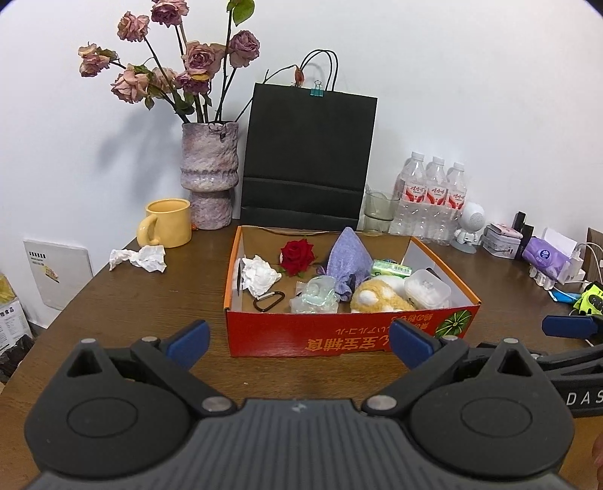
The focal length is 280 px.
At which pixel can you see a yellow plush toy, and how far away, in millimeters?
(377,299), 348 millimeters

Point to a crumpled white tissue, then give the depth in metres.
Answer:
[258, 276], 0.411 metres

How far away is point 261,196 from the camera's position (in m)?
0.581

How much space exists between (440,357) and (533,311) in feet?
1.906

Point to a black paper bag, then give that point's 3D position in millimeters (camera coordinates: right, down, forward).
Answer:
[308,155], at (19, -197, 549)

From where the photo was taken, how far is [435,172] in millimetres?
632

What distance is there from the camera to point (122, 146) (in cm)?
62.8

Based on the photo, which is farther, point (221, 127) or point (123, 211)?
point (123, 211)

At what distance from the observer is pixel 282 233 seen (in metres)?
0.483

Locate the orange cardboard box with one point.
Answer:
(339, 335)

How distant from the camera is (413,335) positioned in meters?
0.113

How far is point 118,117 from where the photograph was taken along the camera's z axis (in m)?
0.590

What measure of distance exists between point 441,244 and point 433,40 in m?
0.554

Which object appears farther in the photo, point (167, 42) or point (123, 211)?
point (123, 211)

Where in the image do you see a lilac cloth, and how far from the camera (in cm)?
(349,259), 44.2 cm

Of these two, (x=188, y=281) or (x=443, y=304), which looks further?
(x=188, y=281)

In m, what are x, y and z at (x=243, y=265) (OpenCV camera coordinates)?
(-0.087, 0.021, 0.437)

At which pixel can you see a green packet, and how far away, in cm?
(389, 268), 43.4 cm

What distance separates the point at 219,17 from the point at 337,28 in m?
0.289

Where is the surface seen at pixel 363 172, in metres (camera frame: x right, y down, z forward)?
(0.132, -0.165, 0.552)

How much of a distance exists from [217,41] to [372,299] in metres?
0.659

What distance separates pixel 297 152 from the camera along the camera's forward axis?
1.796 ft

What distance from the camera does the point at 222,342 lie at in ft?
1.060
